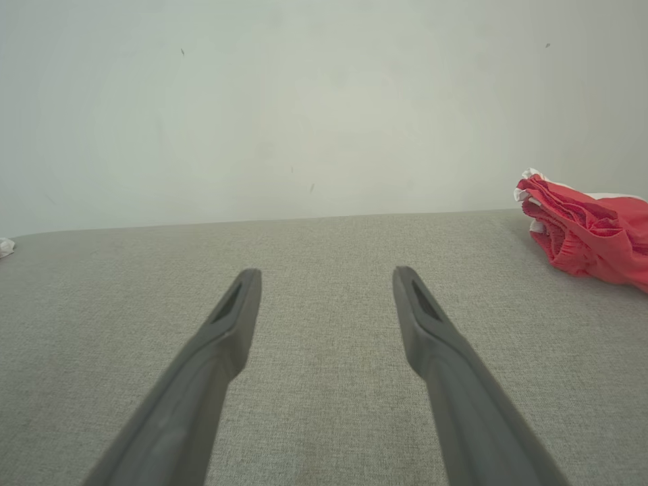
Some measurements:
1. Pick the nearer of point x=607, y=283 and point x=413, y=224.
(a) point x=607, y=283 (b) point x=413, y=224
a
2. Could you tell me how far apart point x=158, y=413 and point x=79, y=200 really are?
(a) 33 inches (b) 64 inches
a
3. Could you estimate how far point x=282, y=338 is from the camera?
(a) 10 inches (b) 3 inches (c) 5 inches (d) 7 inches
a
